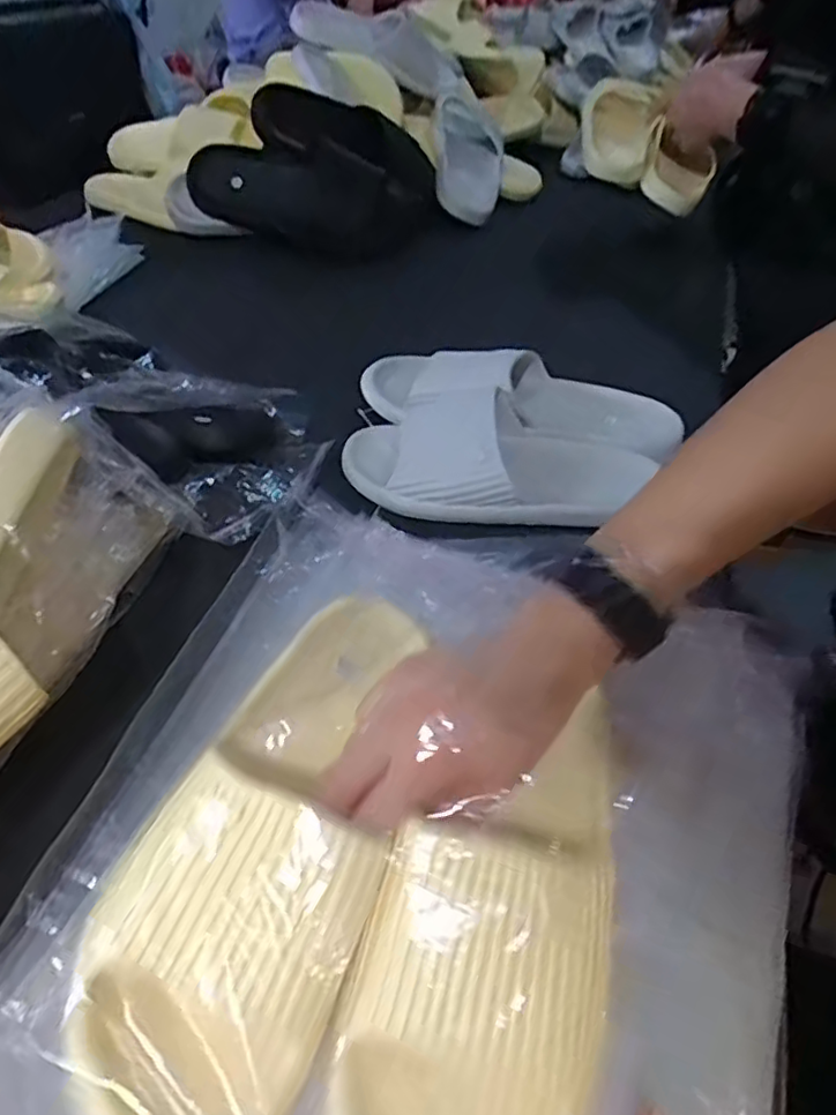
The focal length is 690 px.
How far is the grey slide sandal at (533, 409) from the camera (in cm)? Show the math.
Endpoints: (360, 376), (684, 425)
Actual span ≈ 29.8 cm
Apparent span = √((684 − 360)² + (425 − 376)²) = 328 px
Depth = focal length × actual span ÷ apparent span = 690 × 29.8 ÷ 328 = 62.7 cm
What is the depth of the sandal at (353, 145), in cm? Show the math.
Endpoints: (253, 98), (434, 178)
Actual span ≈ 27.0 cm
Apparent span = √((434 − 253)² + (178 − 98)²) = 198 px
Depth = focal length × actual span ÷ apparent span = 690 × 27.0 ÷ 198 = 94.1 cm
